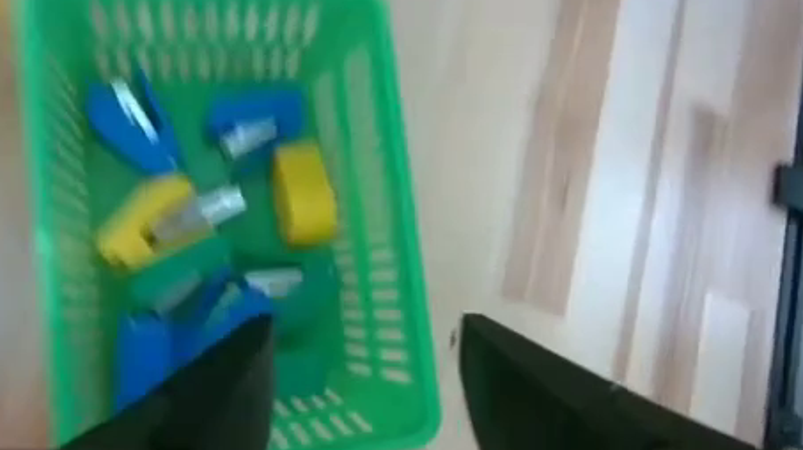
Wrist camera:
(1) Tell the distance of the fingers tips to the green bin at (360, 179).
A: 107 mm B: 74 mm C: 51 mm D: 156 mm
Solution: A
